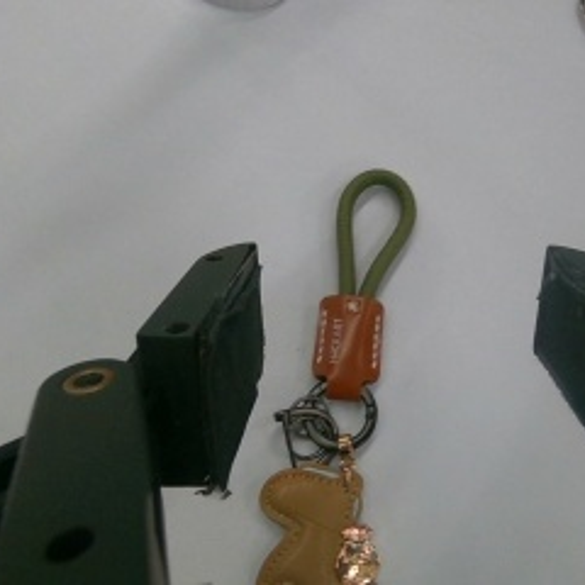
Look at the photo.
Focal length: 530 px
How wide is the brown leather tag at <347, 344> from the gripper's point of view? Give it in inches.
1.0 inches

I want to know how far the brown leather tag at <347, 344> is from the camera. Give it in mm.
200 millimetres

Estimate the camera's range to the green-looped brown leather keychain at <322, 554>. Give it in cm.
17.4 centimetres

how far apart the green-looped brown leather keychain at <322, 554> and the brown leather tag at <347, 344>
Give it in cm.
7.2 centimetres

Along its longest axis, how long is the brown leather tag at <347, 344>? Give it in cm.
3.9 centimetres

